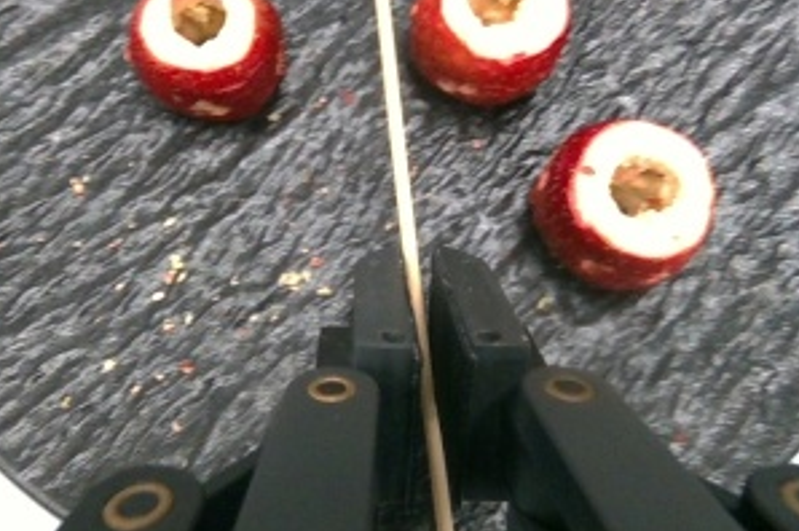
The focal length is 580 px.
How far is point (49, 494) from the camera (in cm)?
9.6
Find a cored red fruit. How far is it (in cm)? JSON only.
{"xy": [205, 30], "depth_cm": 11.0}
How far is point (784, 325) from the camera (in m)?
0.109
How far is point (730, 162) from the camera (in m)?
0.120
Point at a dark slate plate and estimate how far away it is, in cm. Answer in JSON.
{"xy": [746, 41], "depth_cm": 12.4}
